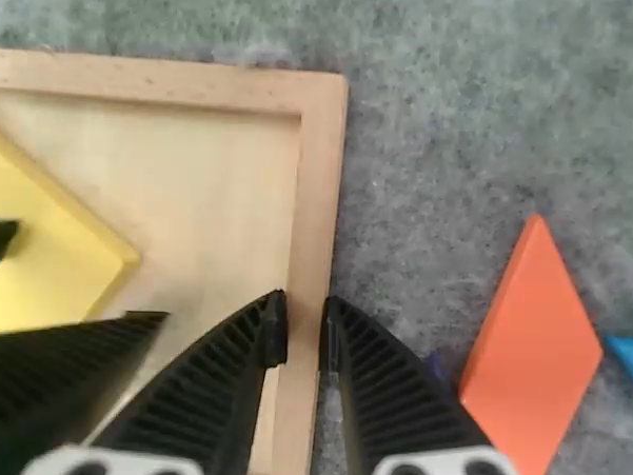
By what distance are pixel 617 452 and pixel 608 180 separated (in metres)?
0.068

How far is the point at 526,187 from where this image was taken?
11.2cm

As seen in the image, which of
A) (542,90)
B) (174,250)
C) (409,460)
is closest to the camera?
(409,460)

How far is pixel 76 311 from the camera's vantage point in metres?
0.129

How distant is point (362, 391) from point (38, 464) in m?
0.055

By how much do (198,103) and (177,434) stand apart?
0.075 metres

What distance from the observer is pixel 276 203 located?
0.123 m

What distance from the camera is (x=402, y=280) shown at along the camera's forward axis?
0.120 meters

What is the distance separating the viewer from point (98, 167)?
5.11 inches

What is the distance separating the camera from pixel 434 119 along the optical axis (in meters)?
0.114

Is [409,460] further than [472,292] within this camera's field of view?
No

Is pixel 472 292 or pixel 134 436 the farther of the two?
pixel 472 292

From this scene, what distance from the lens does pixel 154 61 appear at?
0.382 feet

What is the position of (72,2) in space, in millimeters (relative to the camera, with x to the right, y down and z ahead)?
(-63, -61, 125)

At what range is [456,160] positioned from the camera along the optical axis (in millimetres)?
114

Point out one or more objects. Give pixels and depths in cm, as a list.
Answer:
- carpet (458, 139): 11.4 cm

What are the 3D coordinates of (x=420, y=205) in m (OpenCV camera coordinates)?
(0.026, -0.008, 0.117)
